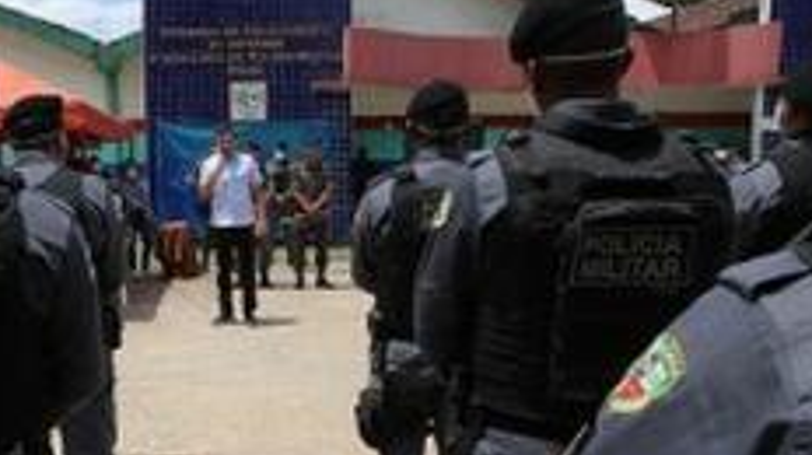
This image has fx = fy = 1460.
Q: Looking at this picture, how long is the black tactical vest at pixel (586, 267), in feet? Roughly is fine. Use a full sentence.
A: Along its longest axis, the black tactical vest at pixel (586, 267) measures 2 ft.
